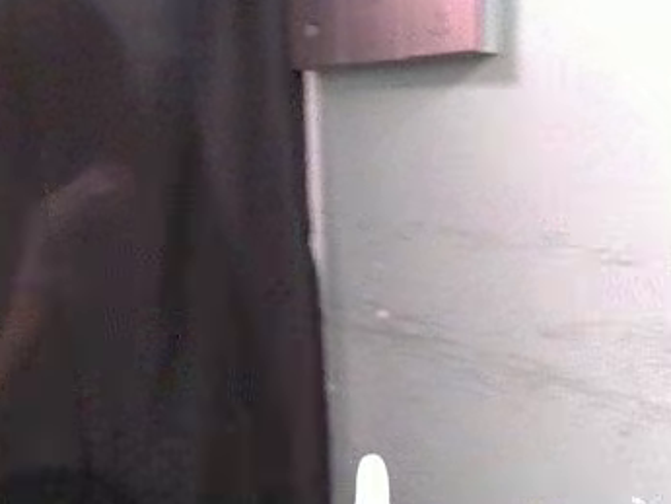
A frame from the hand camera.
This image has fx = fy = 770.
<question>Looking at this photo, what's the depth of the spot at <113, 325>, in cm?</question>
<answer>93.9 cm</answer>
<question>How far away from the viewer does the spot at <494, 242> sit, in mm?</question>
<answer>831 mm</answer>
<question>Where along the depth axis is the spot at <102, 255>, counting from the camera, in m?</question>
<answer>0.920 m</answer>
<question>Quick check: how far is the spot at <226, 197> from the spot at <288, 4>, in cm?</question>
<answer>24.6 cm</answer>
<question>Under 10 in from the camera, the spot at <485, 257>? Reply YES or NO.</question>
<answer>NO</answer>
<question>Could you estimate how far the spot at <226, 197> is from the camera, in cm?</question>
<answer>95.8 cm</answer>
